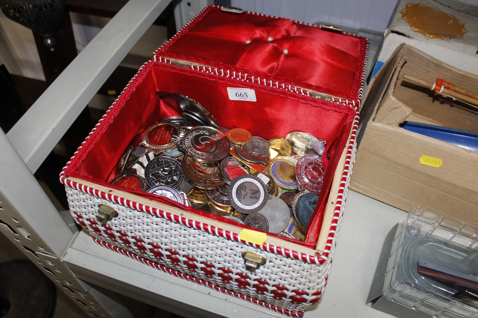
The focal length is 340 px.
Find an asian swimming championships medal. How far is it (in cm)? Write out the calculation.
Pixel: (206, 144)
Endpoints: (184, 137), (228, 151)
Size in pixels = √((228 − 184)² + (151 − 137)²) = 46 px
Actual size ≈ 5.8 cm
Depth = focal length × actual size / size in pixels = 340 × 5.8 / 46 = 42.9 cm
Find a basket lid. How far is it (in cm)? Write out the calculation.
Pixel: (273, 49)
Endpoints: (172, 38), (363, 66)
Size in pixels = √((363 − 172)² + (66 − 38)²) = 193 px
Actual size ≈ 25.1 cm
Depth = focal length × actual size / size in pixels = 340 × 25.1 / 193 = 44.2 cm
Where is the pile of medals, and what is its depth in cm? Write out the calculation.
Pixel: (227, 169)
Endpoints: (129, 146), (319, 193)
Size in pixels = √((319 − 129)² + (193 − 146)²) = 196 px
Actual size ≈ 23.7 cm
Depth = focal length × actual size / size in pixels = 340 × 23.7 / 196 = 41.1 cm
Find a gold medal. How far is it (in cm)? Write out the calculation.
Pixel: (284, 172)
Endpoints: (277, 158), (290, 189)
Size in pixels = √((290 − 277)² + (189 − 158)²) = 34 px
Actual size ≈ 4.3 cm
Depth = focal length × actual size / size in pixels = 340 × 4.3 / 34 = 43.0 cm
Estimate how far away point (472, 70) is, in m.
0.42
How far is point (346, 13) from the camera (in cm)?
55.2
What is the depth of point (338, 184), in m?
0.30
